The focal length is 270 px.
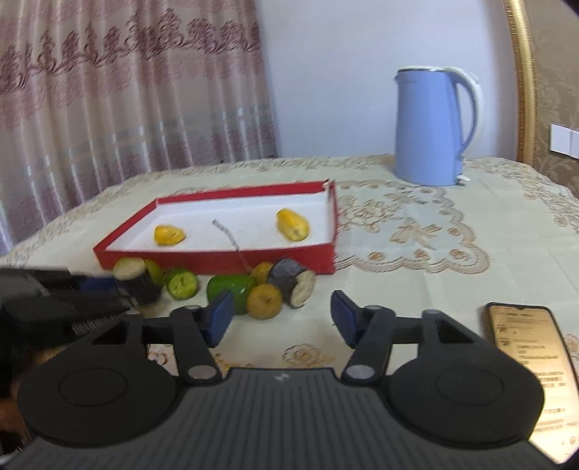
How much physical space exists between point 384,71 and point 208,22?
90.4cm

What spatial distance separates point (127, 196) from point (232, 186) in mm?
327

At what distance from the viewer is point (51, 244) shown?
42.4 centimetres

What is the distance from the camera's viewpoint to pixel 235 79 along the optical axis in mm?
1232

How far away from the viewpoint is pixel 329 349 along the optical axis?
17.8cm

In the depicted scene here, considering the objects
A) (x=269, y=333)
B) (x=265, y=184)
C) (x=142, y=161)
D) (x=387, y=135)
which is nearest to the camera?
(x=269, y=333)

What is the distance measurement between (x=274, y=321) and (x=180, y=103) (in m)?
1.136

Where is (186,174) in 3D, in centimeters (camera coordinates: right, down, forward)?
(-27.6, -16.0, 74.2)

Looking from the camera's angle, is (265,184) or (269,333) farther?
(265,184)

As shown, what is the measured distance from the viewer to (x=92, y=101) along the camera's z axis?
0.786m

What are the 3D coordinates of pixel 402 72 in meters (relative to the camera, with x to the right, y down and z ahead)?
(0.231, -0.300, 0.411)

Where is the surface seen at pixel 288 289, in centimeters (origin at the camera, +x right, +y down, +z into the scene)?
(0.6, 4.8, 21.4)

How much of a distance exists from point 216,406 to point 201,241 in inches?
12.71

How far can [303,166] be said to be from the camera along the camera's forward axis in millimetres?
641

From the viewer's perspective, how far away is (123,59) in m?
0.799

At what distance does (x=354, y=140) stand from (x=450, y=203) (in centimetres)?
95.1

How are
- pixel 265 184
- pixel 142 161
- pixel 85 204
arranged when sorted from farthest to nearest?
pixel 142 161, pixel 85 204, pixel 265 184

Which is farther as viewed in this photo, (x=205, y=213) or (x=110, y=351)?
(x=205, y=213)

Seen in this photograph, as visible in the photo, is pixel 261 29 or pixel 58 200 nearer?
pixel 58 200

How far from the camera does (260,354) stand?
181mm

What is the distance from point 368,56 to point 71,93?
127.1 centimetres

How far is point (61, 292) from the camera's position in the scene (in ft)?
0.423

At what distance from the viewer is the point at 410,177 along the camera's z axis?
474 mm
